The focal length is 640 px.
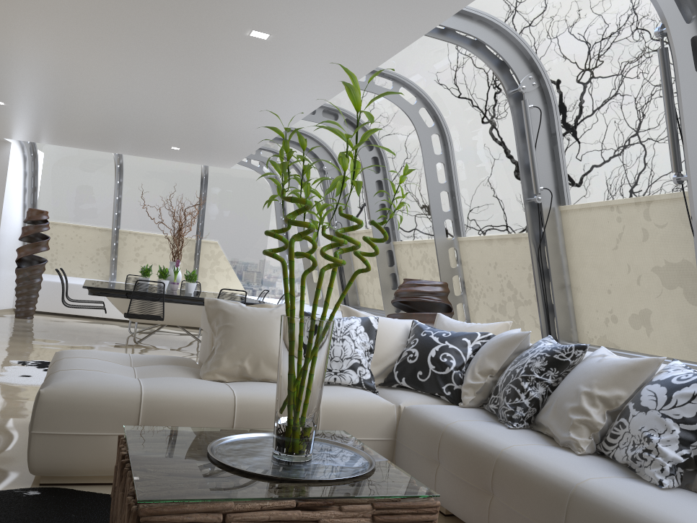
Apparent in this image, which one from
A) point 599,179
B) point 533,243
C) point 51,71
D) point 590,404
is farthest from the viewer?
point 51,71

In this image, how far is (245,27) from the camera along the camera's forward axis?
15.5ft

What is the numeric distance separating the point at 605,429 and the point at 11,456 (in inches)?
116

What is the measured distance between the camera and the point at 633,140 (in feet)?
14.6

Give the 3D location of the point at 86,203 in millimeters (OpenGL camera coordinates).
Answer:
(-4926, 1090, -12057)

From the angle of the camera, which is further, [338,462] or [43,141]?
[43,141]

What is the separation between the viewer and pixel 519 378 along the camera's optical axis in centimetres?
319

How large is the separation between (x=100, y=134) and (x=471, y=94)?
5.77 meters

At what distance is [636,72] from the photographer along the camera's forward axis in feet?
14.2

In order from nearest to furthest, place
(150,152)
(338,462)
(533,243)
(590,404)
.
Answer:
(338,462) < (590,404) < (533,243) < (150,152)

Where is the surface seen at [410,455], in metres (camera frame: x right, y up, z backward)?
(0.33, -1.02, -3.37)

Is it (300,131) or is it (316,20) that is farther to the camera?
(300,131)

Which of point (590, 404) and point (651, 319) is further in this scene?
point (651, 319)

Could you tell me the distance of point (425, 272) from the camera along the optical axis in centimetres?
744

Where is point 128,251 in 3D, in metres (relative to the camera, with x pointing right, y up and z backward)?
(-4.21, 0.19, -12.28)

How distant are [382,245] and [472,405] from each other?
468 centimetres

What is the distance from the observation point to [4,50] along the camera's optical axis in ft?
19.5

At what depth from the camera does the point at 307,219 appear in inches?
445

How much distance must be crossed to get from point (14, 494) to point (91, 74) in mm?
4725

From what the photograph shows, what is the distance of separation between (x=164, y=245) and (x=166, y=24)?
791cm

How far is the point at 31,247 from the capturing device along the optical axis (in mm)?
10505

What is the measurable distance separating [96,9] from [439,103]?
326 cm

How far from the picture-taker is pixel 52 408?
9.58ft
